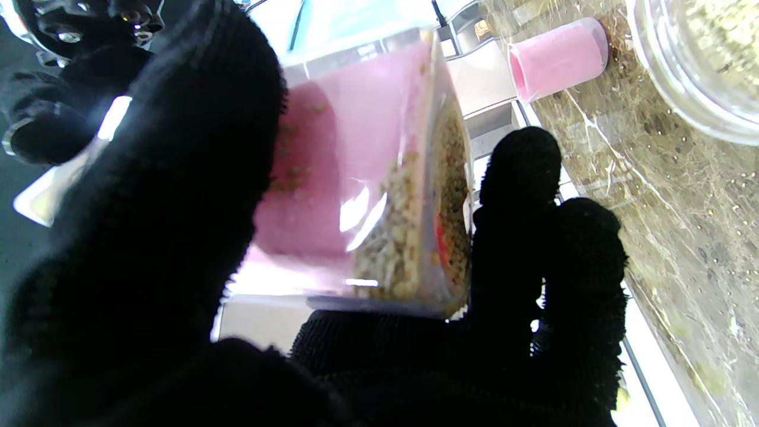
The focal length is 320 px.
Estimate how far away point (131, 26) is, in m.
0.194
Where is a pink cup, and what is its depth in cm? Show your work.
Position in the image: (560, 58)
Edges: (549, 31), (569, 86)
Size in the image = √((569 - 549)² + (86 - 31)²) = 59 px
Physical size ≈ 5.5 cm
Distance = focal length · physical size / size in the image = 320 · 5.5 / 59 = 29.8 cm
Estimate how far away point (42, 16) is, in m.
0.182
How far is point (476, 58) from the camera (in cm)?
95.6
